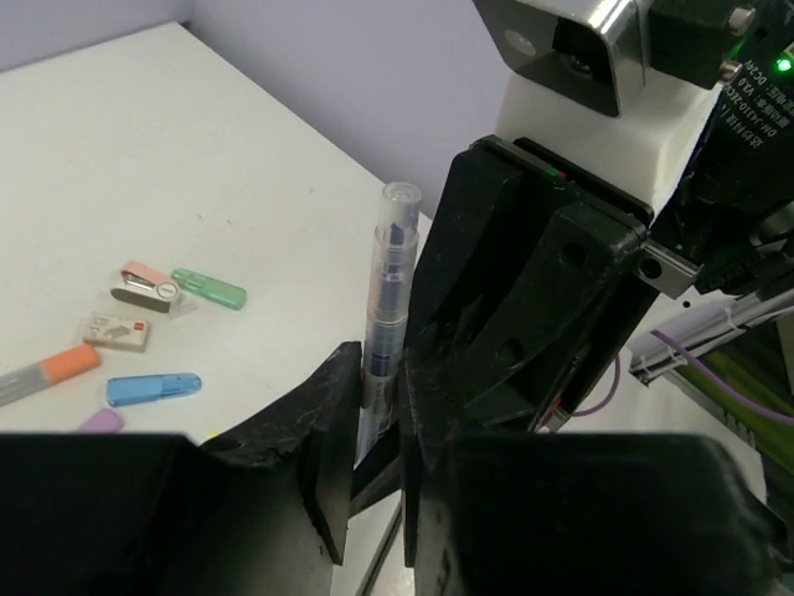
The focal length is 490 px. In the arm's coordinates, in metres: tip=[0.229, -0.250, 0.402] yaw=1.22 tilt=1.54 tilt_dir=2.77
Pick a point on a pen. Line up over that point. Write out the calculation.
Pen: pixel (387, 273)
Going straight down, the gripper lands at: (377, 356)
Gap right in the picture ≈ -0.015 m (measured parallel to the ground, though from here the point appears right of the landing spot)
Gap up in the picture ≈ -0.003 m
Picture right, in the arm's axes = (cos(yaw), sin(yaw)) = (cos(1.22), sin(1.22)) = (0.344, 0.939)
Picture up, in the arm's axes = (-sin(yaw), cos(yaw)) = (-0.939, 0.344)
Move = gap right × picture right + gap up × picture up = -0.015 × (0.344, 0.939) + (-0.003) × (-0.939, 0.344) = (-0.002, -0.015) m
Target = tip + move = (0.229, -0.250) + (-0.002, -0.015) = (0.227, -0.265) m
Length of the move = √((-0.002)² + (-0.015)²) = 0.015 m
Lined up already (within 0.02 m)? 0.015 < 0.02, so yes
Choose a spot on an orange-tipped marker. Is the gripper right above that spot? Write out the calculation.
Orange-tipped marker: pixel (50, 371)
Going straight down, the gripper lands at: (377, 356)
Gap right in the picture ≈ -0.167 m
Gap up in the picture ≈ 0.135 m (measured parallel to the ground, though from here the point appears below the landing spot)
Picture right, in the arm's axes = (cos(yaw), sin(yaw)) = (cos(1.22), sin(1.22)) = (0.344, 0.939)
Picture up, in the arm's axes = (-sin(yaw), cos(yaw)) = (-0.939, 0.344)
Move = gap right × picture right + gap up × picture up = -0.167 × (0.344, 0.939) + 0.135 × (-0.939, 0.344) = (-0.184, -0.110) m
Target = tip + move = (0.229, -0.250) + (-0.184, -0.110) = (0.045, -0.360) m
Length of the move = √((-0.184)² + (-0.110)²) = 0.214 m
Lined up (within 0.02 m)? 0.214 ≥ 0.02, so no
